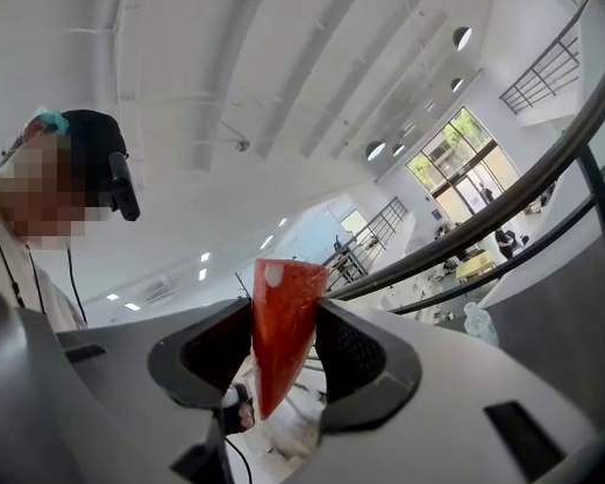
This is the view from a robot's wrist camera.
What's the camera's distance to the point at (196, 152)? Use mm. 2249 mm
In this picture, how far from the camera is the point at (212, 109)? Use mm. 1807 mm
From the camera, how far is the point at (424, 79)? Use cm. 328.2 cm
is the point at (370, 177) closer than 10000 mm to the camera Yes
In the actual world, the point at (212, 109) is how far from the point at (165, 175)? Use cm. 124.4 cm
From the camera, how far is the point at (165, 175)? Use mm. 2121 mm
